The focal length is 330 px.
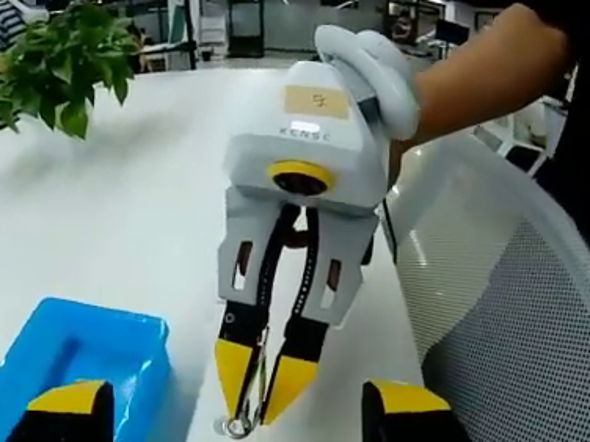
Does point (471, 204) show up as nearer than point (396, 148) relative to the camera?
No

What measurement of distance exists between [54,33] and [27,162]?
31.3cm

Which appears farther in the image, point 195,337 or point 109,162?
point 109,162

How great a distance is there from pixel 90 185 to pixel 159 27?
5764 mm

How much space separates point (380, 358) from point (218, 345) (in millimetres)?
167

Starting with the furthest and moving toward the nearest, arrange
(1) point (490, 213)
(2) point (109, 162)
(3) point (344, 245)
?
(2) point (109, 162) → (1) point (490, 213) → (3) point (344, 245)

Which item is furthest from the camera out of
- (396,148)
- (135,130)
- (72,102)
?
(135,130)

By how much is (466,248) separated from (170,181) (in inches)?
17.42

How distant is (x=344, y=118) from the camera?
0.120m

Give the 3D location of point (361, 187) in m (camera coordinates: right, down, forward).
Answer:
(0.028, -0.014, 0.136)

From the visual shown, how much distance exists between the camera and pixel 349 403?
0.232 metres

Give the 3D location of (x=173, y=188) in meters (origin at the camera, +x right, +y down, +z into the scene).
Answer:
(-0.188, -0.052, 0.492)

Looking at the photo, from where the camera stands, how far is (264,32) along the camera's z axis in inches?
215.85

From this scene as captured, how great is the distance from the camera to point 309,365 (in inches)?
6.40

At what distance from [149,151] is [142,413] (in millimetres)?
558

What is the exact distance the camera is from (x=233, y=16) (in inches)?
208.93

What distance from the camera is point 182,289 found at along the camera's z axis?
0.319 meters

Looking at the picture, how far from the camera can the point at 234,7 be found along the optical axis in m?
5.206

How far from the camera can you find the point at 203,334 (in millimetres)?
275

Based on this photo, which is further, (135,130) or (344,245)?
(135,130)

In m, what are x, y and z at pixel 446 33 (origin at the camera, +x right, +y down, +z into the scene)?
(2.471, -2.871, 4.174)

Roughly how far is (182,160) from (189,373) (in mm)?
434

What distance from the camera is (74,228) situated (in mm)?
386
